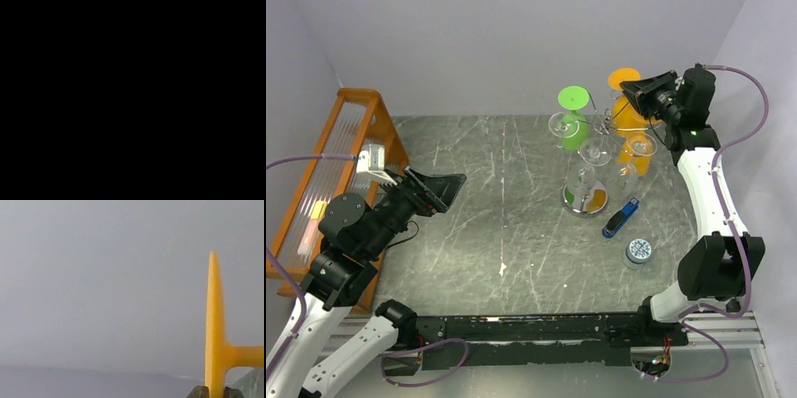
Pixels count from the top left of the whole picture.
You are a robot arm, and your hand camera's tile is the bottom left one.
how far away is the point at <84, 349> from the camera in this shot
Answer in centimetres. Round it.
The depth is 87 centimetres.

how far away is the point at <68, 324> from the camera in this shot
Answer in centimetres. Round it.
The depth is 77 centimetres.

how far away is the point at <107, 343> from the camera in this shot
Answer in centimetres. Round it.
The depth is 84 centimetres.

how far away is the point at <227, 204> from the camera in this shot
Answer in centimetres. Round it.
The depth is 45 centimetres.

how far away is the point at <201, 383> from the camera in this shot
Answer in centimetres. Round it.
The depth is 102 centimetres.

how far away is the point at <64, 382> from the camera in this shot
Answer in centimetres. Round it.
The depth is 97 centimetres.

